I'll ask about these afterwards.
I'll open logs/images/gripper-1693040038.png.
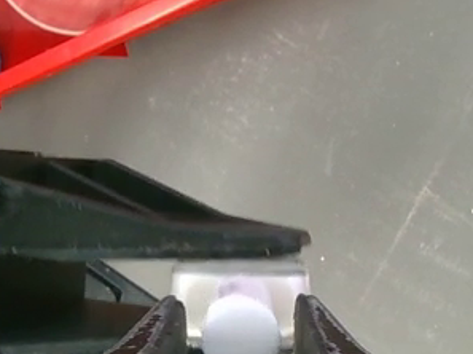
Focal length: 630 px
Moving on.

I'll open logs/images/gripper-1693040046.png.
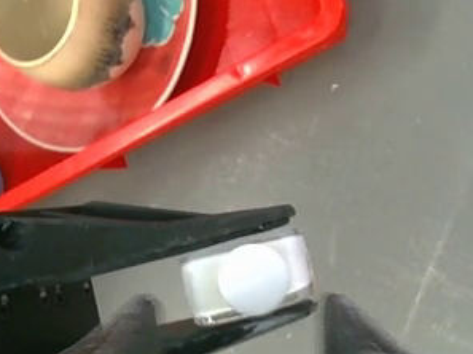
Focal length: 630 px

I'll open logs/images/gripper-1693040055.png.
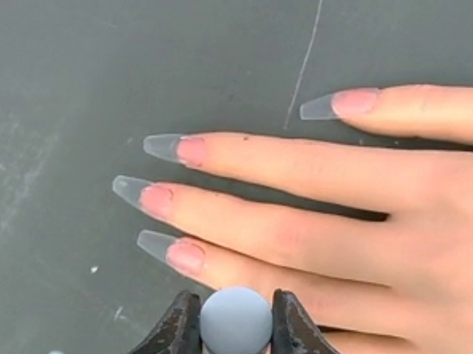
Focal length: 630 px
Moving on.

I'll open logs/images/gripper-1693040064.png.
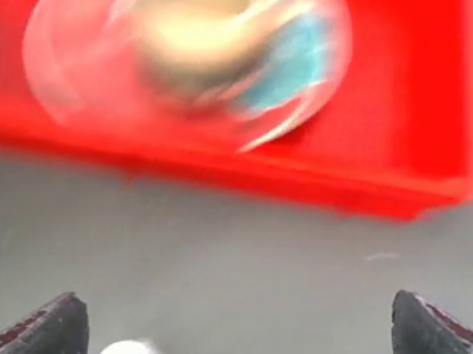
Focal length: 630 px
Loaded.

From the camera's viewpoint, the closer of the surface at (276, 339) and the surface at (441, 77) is the surface at (276, 339).
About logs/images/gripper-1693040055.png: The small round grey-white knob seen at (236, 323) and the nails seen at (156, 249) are 3.1 inches apart.
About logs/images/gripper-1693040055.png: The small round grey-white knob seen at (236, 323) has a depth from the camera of 4.9 inches.
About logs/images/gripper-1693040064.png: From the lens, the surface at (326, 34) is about 18.6 inches away.
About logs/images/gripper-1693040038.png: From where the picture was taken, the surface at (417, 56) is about 16.1 inches away.
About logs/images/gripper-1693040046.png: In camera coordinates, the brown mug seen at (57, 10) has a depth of 18.3 inches.
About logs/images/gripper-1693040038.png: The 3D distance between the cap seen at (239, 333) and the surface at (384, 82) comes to 12.2 inches.
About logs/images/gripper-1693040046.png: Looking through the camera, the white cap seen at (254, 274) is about 6.6 inches away.
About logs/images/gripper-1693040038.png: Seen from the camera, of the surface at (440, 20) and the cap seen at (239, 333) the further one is the surface at (440, 20).
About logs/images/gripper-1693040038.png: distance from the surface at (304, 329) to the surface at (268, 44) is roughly 14.1 inches
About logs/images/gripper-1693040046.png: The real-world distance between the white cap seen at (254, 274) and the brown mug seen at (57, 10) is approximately 14.1 inches.
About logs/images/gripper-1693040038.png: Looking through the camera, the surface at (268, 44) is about 17.9 inches away.
